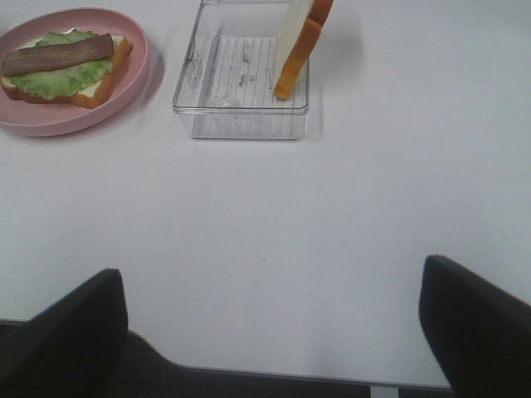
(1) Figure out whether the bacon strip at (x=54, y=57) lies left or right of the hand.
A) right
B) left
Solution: B
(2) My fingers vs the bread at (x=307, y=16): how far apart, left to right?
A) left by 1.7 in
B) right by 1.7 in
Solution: B
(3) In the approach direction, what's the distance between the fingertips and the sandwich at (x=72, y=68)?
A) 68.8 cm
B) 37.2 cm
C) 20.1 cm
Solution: B
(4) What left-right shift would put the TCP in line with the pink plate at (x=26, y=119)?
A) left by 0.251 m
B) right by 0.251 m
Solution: A
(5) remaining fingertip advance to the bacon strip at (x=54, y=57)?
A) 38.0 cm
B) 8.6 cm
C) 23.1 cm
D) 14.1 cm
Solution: A
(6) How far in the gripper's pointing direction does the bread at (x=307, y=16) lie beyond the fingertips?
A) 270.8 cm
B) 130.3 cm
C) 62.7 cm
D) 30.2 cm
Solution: D
